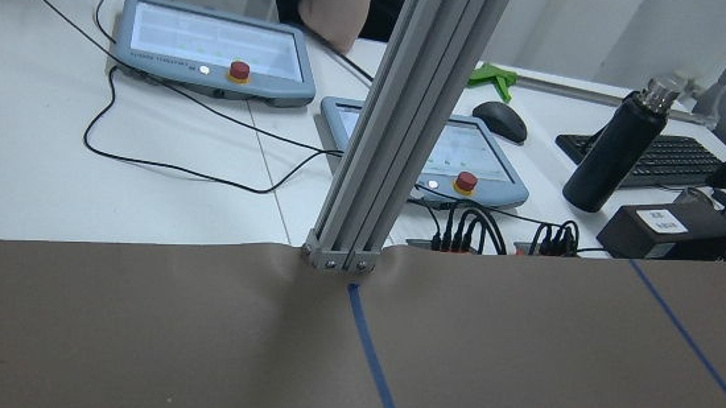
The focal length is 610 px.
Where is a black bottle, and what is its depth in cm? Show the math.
Location: (640, 116)
Edges: (574, 205), (670, 78)
Size in the image = √((670 − 574)² + (205 − 78)²) = 159 px
Actual size ≈ 23.5 cm
Depth = focal length × actual size ÷ size in the image = 610 × 23.5 ÷ 159 = 90.2 cm
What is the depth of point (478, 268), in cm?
65.2
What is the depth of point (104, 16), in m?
0.98
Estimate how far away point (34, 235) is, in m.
0.64
